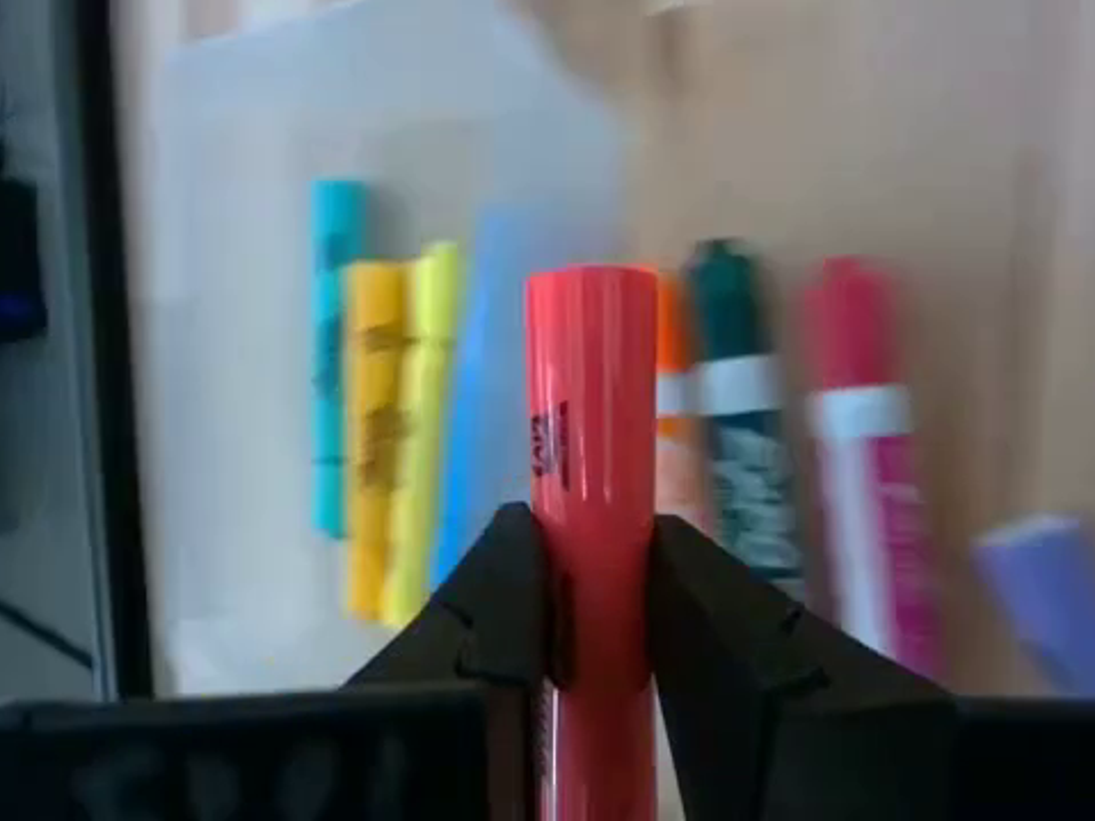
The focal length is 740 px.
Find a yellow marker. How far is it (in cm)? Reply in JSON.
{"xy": [376, 280], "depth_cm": 23.5}
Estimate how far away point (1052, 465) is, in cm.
15.1
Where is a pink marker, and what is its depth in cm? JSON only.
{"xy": [878, 550], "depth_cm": 15.7}
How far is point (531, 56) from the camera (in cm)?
21.4
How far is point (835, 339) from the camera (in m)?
0.16
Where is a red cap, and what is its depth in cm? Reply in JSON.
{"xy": [846, 296], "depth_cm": 15.8}
